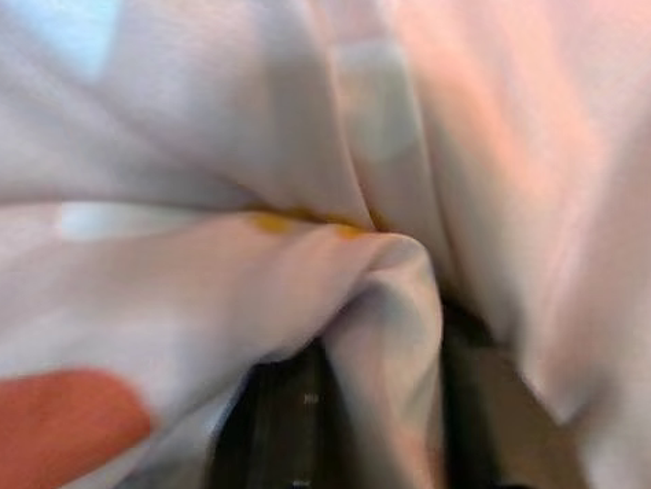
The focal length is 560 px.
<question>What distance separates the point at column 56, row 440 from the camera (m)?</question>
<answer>approx. 0.070 meters</answer>
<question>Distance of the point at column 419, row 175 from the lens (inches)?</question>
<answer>approx. 3.1 inches</answer>
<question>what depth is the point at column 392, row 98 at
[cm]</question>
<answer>approx. 7.7 centimeters</answer>
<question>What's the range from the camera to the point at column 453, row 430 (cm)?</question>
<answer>approx. 7.2 centimeters</answer>
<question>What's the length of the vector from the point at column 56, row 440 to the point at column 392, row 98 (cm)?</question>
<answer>approx. 6.2 centimeters</answer>
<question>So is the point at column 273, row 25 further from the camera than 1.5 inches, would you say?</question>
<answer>yes</answer>
